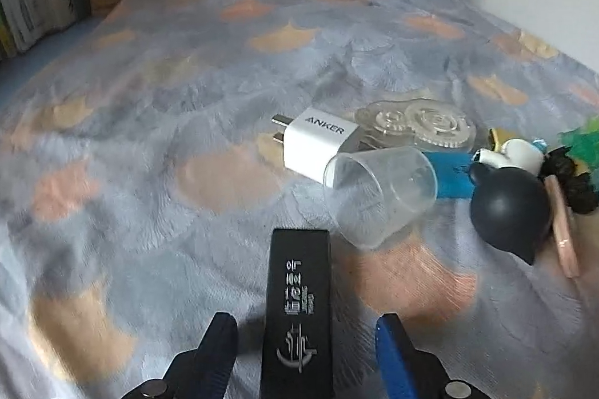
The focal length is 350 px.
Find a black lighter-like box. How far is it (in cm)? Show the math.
Location: (299, 325)
Edge pixels: (263, 333), (331, 333)
Span in the image = 331 - 263 = 68 px
Physical span: about 2.3 cm
Distance = focal length * physical span / span in the image = 350 * 2.3 / 68 = 11.8 cm
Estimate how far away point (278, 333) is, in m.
0.115
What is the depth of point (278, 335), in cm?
11.5
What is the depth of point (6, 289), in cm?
12.7
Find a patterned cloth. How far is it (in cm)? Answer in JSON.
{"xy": [107, 136], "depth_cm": 19.2}
